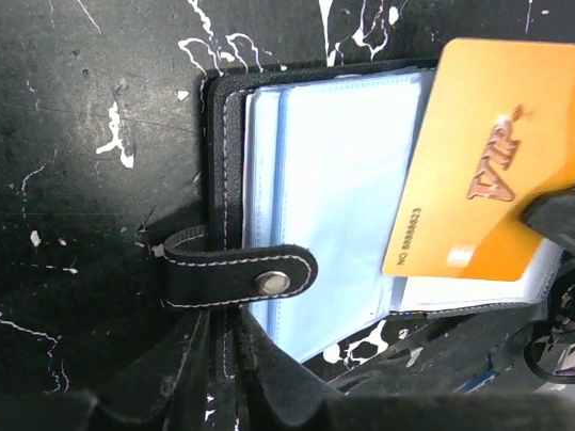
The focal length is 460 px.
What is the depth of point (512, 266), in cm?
17.3
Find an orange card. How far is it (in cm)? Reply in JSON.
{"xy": [527, 96], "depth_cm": 13.6}
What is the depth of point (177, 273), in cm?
12.3
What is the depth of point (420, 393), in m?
0.265
